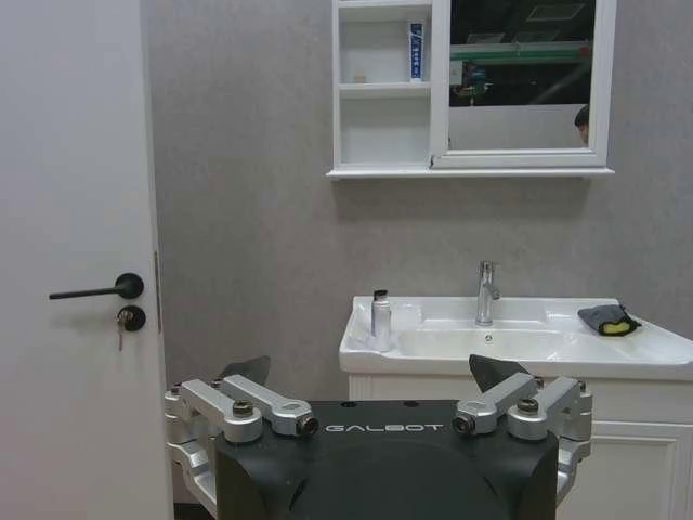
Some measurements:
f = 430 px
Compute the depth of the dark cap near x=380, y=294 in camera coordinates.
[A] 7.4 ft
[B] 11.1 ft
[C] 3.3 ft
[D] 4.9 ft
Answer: C
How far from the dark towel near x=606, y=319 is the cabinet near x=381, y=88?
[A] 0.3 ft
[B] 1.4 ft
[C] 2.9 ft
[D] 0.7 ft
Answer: C
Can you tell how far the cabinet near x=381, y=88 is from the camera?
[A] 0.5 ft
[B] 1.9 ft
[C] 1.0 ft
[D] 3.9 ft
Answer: D
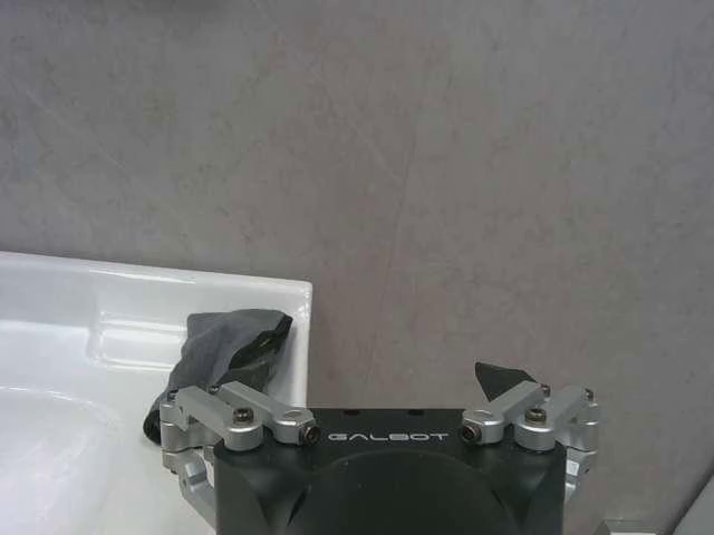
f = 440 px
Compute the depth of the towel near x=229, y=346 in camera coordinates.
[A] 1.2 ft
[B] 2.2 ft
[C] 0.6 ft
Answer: A
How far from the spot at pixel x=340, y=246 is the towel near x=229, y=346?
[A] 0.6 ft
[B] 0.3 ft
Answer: A
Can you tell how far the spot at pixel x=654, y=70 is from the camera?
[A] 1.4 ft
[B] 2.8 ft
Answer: A
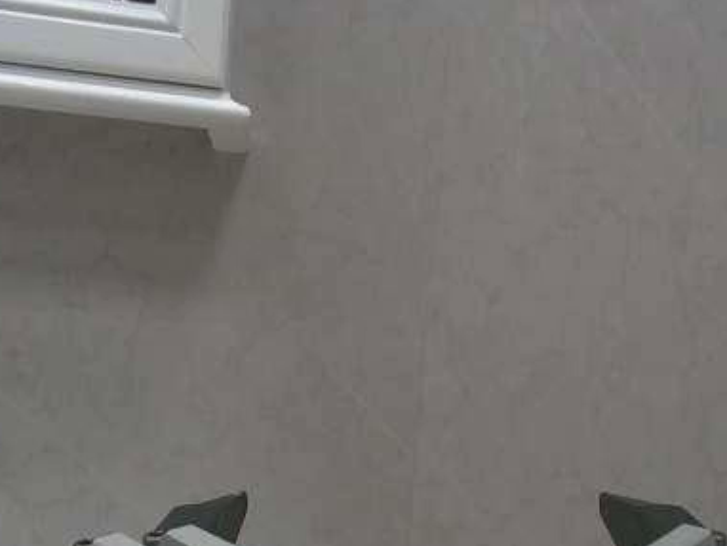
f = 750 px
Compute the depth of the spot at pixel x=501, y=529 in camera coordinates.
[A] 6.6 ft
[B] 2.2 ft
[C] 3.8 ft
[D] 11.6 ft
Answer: B
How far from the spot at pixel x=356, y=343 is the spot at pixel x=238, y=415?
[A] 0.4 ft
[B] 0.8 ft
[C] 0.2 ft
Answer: A
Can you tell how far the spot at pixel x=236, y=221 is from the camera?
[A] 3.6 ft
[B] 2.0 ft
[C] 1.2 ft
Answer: B
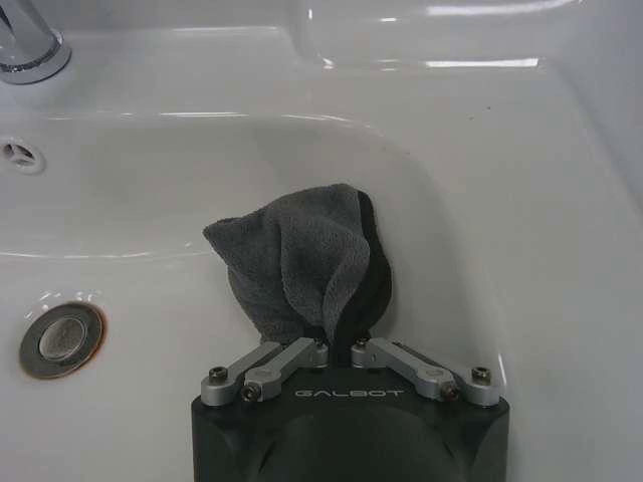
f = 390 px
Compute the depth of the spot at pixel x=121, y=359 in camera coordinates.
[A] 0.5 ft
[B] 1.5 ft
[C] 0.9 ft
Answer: C
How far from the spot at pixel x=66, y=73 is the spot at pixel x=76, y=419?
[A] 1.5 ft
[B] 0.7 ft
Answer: B
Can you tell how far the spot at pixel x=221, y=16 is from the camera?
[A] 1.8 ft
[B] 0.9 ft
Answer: B
